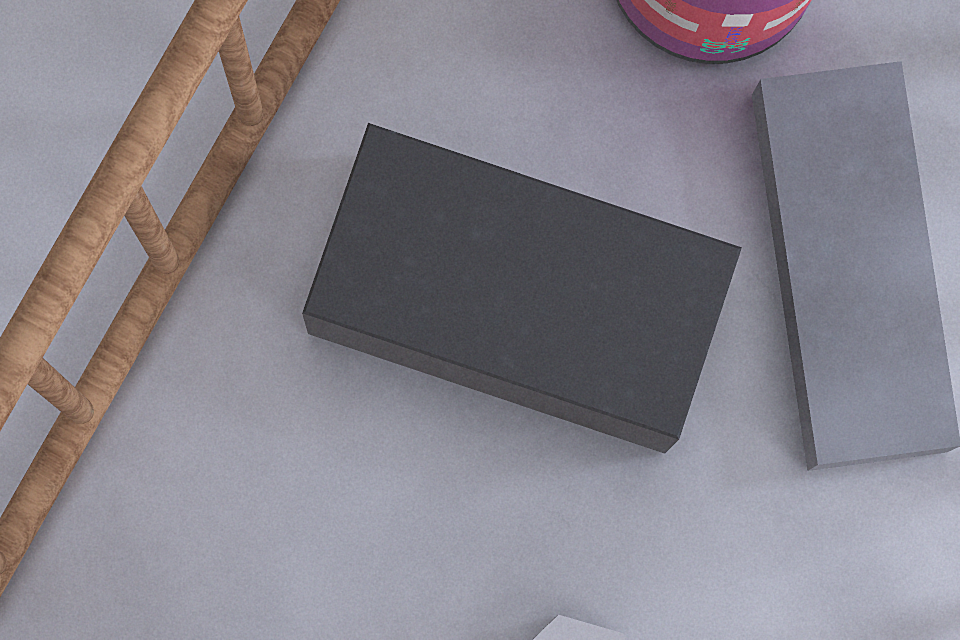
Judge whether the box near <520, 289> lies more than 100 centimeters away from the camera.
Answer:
no
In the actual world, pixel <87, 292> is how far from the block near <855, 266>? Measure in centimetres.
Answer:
21.6 centimeters
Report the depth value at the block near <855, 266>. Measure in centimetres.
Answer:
80.9 centimeters
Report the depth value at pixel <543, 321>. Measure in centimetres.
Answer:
78.0 centimeters
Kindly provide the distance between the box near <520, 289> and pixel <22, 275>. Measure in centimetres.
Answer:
14.7 centimeters
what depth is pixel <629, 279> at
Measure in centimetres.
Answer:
78.2 centimeters
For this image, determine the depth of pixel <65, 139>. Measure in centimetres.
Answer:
83.1 centimeters
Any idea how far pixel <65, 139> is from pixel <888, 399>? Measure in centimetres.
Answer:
24.4 centimeters
